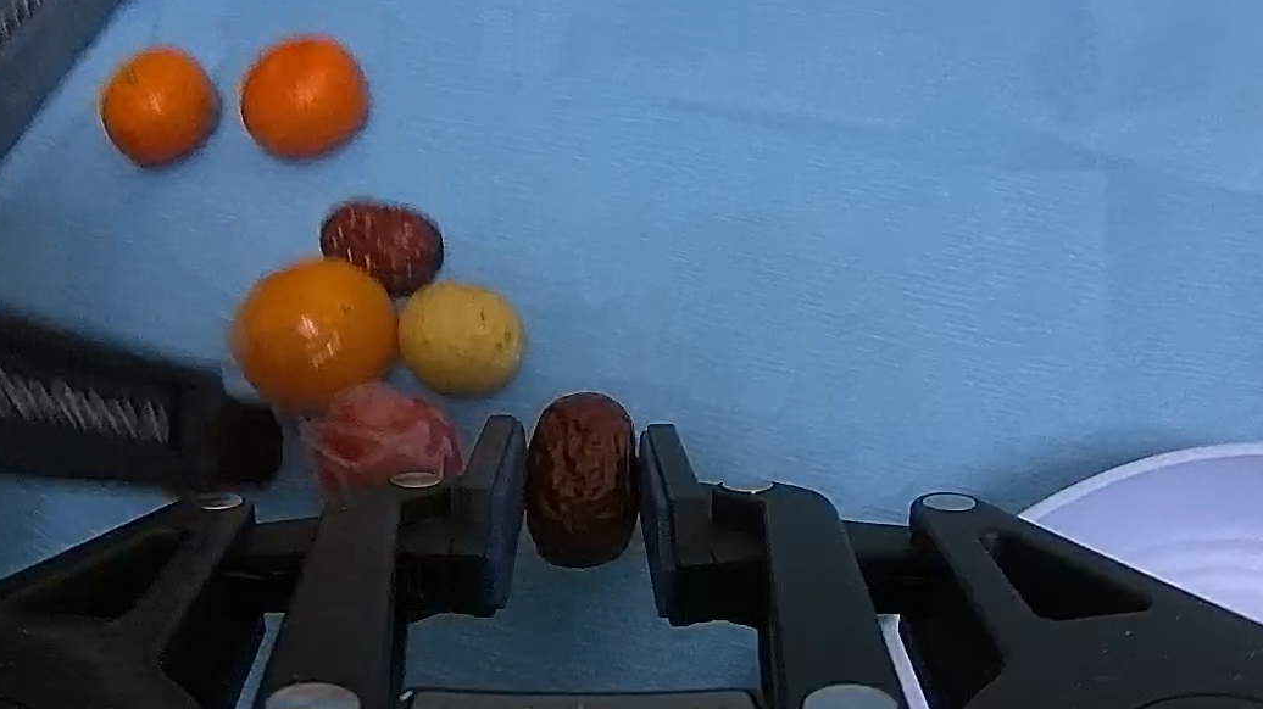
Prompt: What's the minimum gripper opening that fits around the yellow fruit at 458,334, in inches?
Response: About 1.1 in.

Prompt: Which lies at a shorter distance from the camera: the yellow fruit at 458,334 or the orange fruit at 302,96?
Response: The yellow fruit.

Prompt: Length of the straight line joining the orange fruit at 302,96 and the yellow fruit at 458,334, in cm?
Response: About 9.6 cm.

